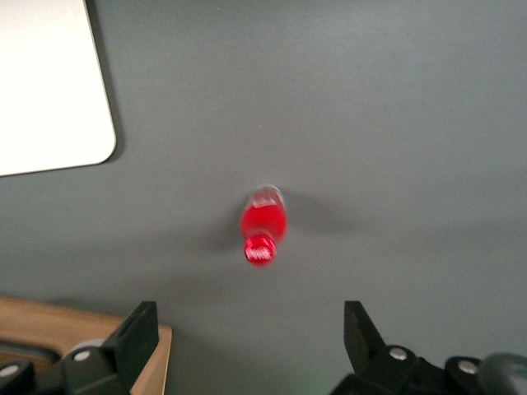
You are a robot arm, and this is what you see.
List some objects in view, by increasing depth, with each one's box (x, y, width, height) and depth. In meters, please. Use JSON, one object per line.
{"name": "red bottle", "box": [240, 186, 47, 80], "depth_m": 0.343}
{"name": "white rectangular board", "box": [0, 0, 115, 175], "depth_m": 0.419}

